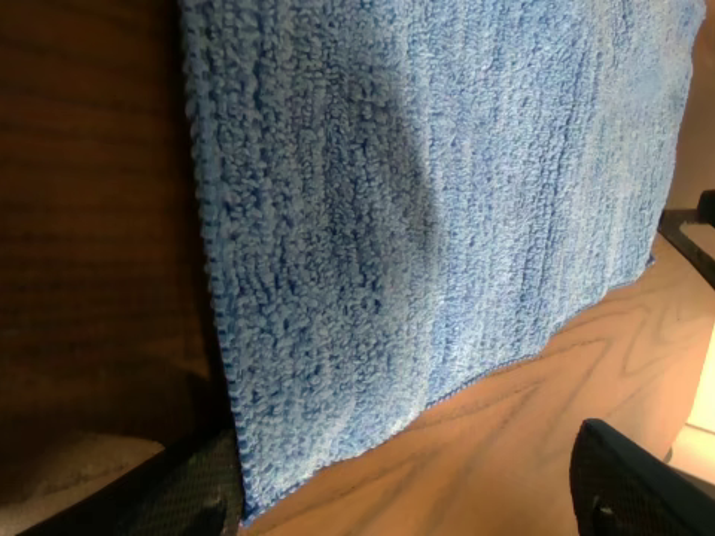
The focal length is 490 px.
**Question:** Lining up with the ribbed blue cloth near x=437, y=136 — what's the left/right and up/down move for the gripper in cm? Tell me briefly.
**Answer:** Shift it 0.8 centimetres to the right and 5.1 centimetres up.

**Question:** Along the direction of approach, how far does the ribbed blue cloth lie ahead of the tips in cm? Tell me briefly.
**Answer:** It's 4.0 centimetres.

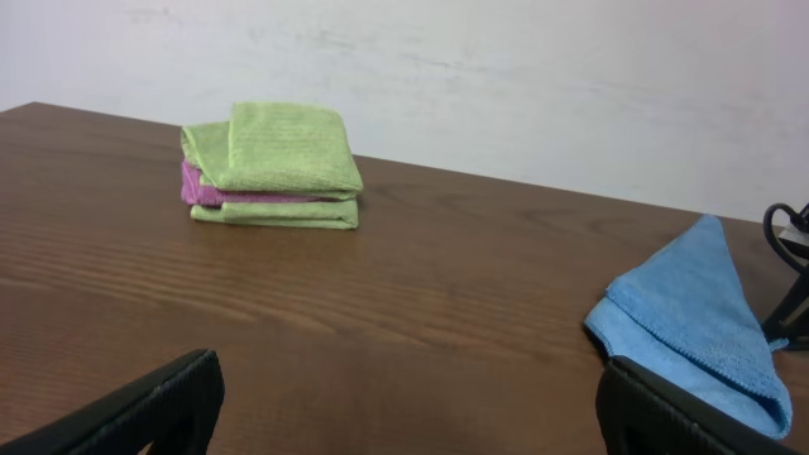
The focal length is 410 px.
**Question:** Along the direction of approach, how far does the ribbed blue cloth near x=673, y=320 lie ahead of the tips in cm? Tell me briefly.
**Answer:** It's 22.6 centimetres.

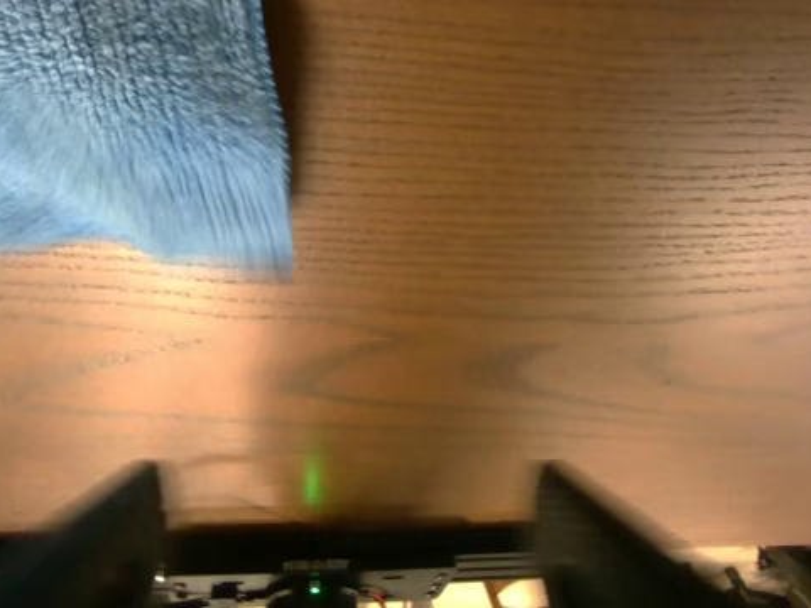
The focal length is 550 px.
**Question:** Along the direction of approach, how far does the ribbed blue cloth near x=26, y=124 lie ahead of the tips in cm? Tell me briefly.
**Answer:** It's 9.6 centimetres.

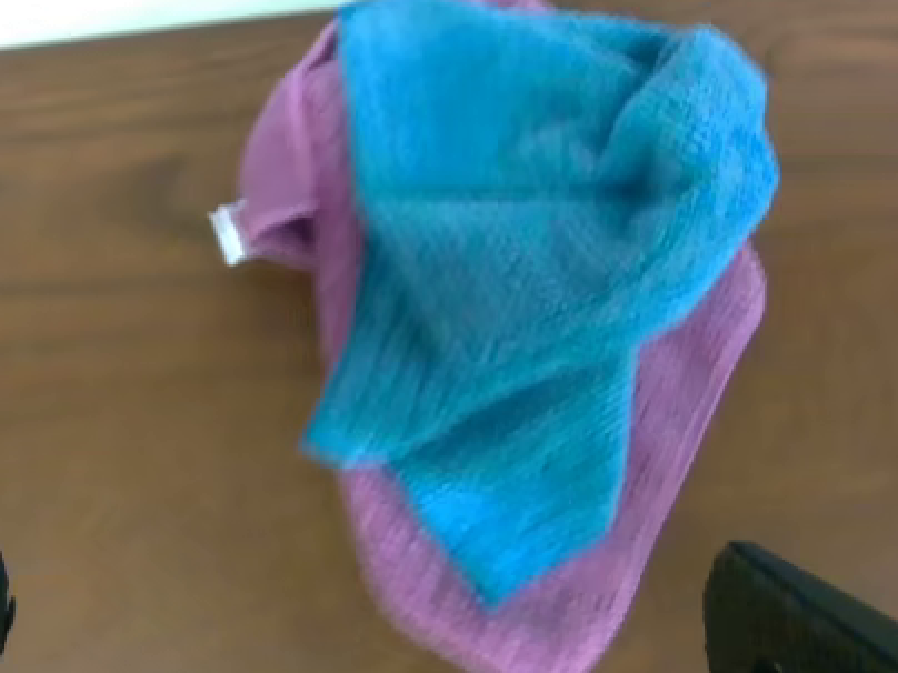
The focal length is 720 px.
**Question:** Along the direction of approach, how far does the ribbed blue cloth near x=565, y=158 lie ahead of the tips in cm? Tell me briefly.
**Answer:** It's 15.6 centimetres.

